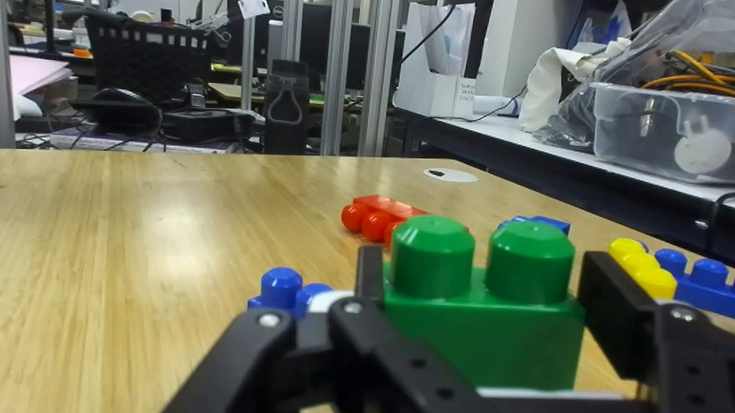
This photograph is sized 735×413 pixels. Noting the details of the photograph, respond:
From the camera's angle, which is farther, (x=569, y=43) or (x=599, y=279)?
(x=569, y=43)

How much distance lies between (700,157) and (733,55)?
231mm

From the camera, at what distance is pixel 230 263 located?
438 millimetres

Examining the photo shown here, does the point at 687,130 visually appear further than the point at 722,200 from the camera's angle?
Yes

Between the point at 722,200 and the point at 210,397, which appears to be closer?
the point at 210,397

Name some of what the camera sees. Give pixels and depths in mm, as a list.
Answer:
- tabletop (159, 215): 538 mm

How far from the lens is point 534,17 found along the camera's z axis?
175.1 centimetres

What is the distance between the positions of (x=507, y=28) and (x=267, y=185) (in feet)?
4.441

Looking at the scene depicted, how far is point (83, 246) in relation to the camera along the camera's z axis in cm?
44.7

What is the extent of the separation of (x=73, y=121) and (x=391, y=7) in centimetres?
60.9

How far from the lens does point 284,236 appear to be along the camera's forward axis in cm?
50.8

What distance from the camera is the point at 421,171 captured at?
0.867m

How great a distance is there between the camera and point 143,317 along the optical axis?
0.345 m

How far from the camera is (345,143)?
126.8 cm

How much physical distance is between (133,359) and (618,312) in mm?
265

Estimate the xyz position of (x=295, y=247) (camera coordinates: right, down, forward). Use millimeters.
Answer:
(-66, 38, 486)

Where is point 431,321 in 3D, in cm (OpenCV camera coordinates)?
(1.9, 3.4, 15.5)

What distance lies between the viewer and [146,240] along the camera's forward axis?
472 mm
